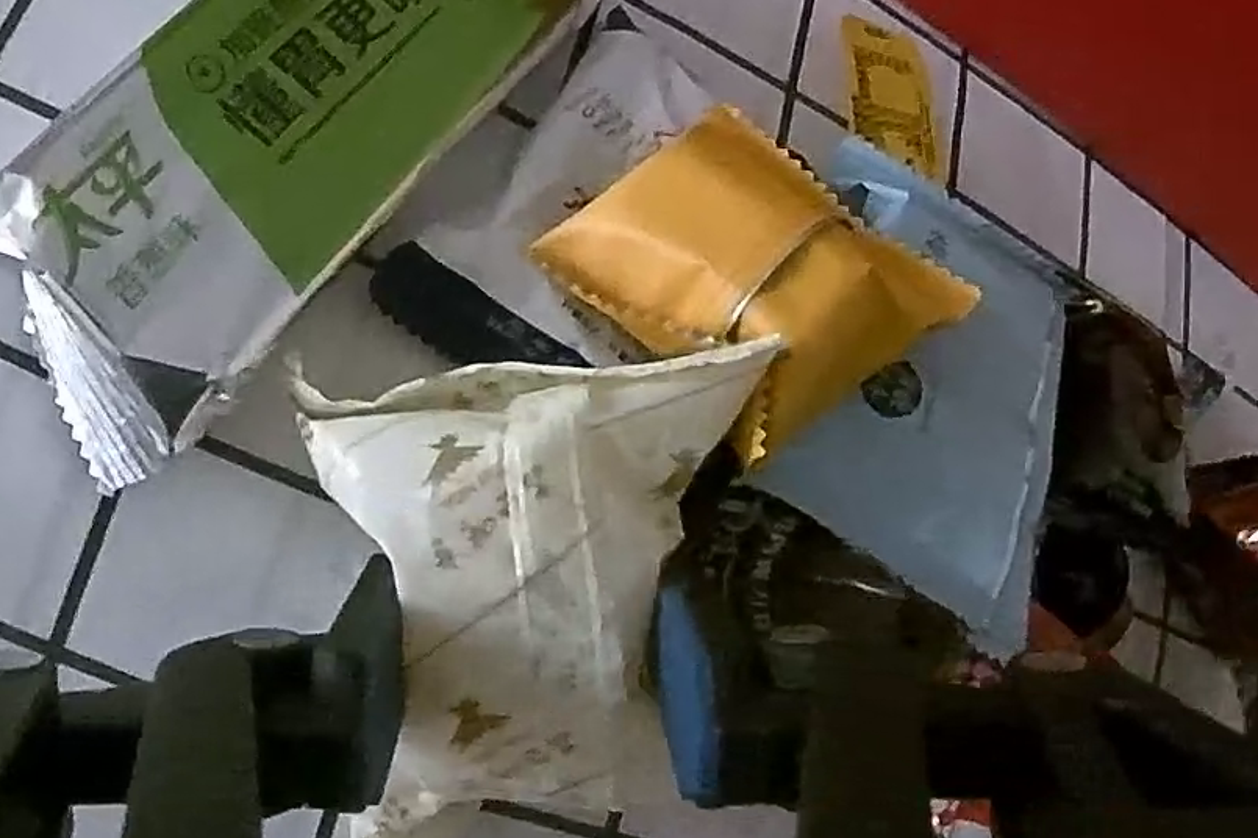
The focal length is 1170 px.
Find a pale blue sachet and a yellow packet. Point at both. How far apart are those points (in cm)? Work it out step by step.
Pale blue sachet: pixel (950, 390), depth ≈ 18.9 cm
Yellow packet: pixel (747, 249), depth ≈ 16.9 cm
Difference across the image ≈ 4.5 cm
Depth difference = 18.9 - 16.9 = 2.0 cm
Total distance = √(difference across the image² + depth difference²) = √(4.5² + 2.0²) = 4.9 cm
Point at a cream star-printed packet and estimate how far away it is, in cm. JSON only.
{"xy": [528, 515], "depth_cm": 13.3}
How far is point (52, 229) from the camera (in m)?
0.15
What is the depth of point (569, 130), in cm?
19.8
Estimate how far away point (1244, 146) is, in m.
0.25
